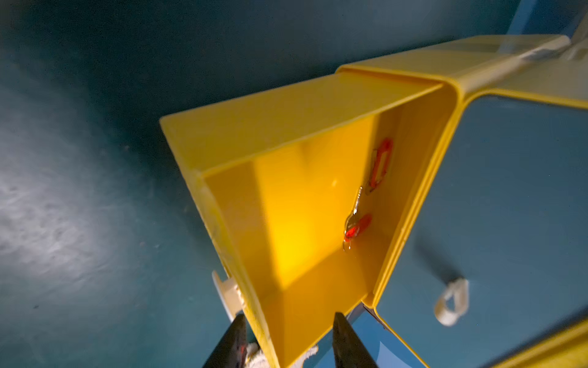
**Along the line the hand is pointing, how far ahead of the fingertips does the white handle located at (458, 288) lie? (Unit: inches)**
Approx. 0.6 inches.

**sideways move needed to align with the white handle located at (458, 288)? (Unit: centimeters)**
9.1 centimeters right.

